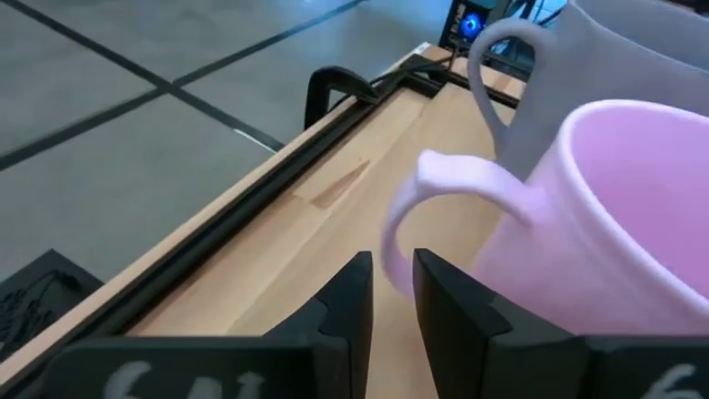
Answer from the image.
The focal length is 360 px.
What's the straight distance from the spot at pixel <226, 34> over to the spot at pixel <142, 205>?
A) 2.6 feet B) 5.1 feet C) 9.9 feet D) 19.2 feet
B) 5.1 feet
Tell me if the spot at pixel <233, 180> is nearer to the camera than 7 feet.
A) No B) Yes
B) Yes
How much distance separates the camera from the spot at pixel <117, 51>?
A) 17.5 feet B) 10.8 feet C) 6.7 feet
C) 6.7 feet
